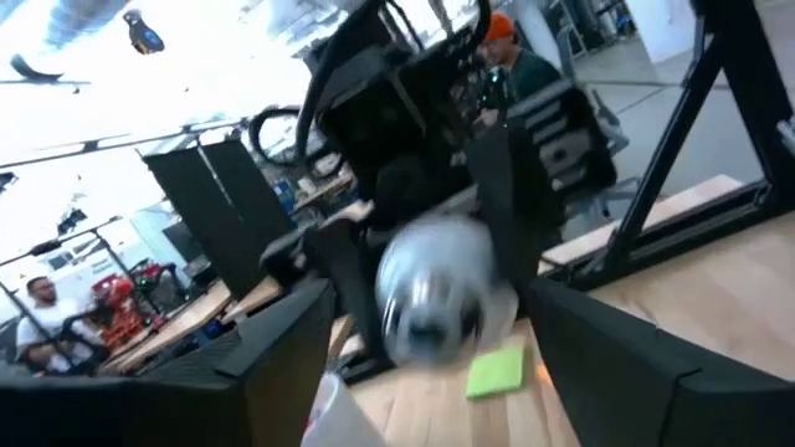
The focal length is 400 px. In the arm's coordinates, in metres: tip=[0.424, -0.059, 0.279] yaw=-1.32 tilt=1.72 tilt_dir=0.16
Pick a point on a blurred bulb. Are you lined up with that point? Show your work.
Blurred bulb: at (432, 292)
Where the gripper would land if lowered vertically: (439, 299)
Offset right in the picture ≈ -0.001 m
Offset up in the picture ≈ 0.004 m
Picture right, in the arm's axes = (cos(yaw), sin(yaw)) = (cos(-1.32), sin(-1.32)) = (0.248, -0.969)
Picture up, in the arm's axes = (-sin(yaw), cos(yaw)) = (0.969, 0.248)
Move = offset right × picture right + offset up × picture up = -0.001 × (0.248, -0.969) + 0.004 × (0.969, 0.248) = (0.004, 0.002) m
Target = tip + move = (0.424, -0.059) + (0.004, 0.002) = (0.428, -0.057) m
Length of the move = √(0.004² + 0.002²) = 0.004 m
Lined up (within 0.02 m)? 0.004 < 0.02, so yes
